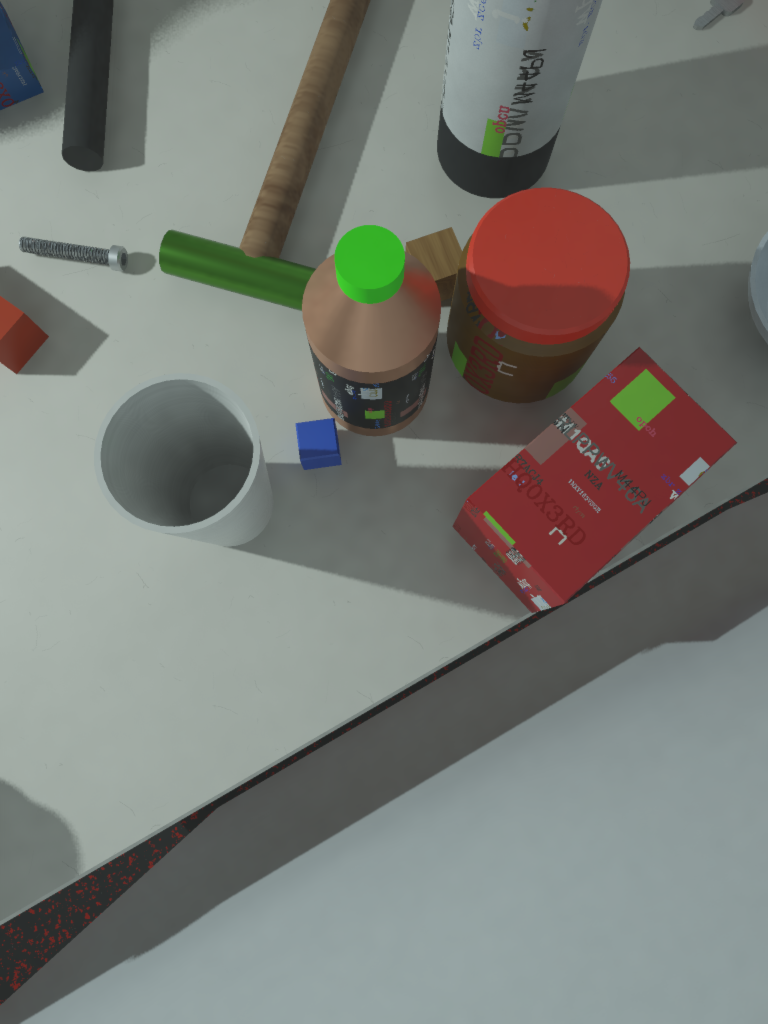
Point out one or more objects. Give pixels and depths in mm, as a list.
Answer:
- hammer (280, 184): 450 mm
- bottle (372, 331): 329 mm

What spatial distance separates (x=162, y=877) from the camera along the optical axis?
0.73 metres

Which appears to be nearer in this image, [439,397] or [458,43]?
[458,43]

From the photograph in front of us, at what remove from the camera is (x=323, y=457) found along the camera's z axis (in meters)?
0.42

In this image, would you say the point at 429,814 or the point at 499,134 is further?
the point at 499,134

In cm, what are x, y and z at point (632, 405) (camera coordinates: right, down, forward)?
(12.5, -5.4, 36.5)

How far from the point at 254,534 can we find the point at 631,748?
0.23 meters

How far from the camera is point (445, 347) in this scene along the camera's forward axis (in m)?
0.46

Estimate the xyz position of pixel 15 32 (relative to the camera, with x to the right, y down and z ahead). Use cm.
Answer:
(-25.3, -32.9, 49.6)

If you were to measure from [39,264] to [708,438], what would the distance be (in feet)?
1.37

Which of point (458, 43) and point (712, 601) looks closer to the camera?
point (458, 43)

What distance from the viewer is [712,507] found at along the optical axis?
0.44m

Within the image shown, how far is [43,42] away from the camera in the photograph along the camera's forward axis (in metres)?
0.50

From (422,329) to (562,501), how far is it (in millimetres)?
108

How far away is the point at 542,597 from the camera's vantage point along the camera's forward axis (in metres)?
0.37

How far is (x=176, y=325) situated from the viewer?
0.46 meters

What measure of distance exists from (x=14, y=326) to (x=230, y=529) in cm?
19.6

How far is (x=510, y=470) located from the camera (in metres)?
0.36
